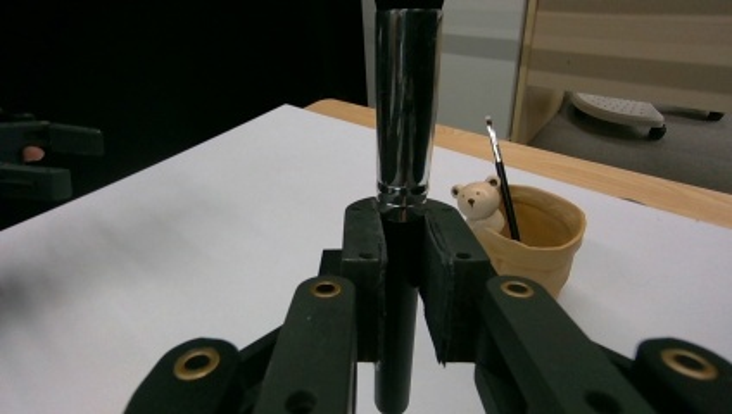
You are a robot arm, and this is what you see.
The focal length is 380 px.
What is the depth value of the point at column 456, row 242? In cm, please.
8.1
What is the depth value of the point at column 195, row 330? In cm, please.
30.3
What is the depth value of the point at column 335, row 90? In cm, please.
165.9
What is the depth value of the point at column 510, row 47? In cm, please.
136.4
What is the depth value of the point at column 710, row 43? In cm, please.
104.8
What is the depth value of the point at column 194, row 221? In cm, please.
42.4
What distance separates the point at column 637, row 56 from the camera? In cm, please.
116.3
